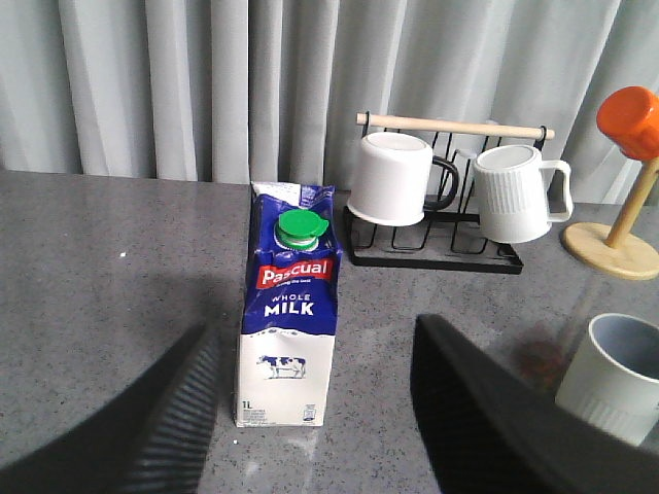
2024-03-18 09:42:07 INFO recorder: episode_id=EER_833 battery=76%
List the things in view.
Milk carton, white mugs, white cup, black drying rack, wooden stand with orange-red top, curtain, countertop, gripper fingers
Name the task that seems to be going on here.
Possibly tidying or handling kitchen items
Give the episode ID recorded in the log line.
EER_833
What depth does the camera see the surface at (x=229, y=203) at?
73.8 centimeters, roughly.
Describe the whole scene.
A carton stands on a dark speckled countertop in front of a pale curtain. Behind it, two white mugs sit upside down on a black wire rack, and another white cup stands to the right. A wooden stand with an orange-red top is at the right edge, and dark blurred gripper fingers show at the bottom.
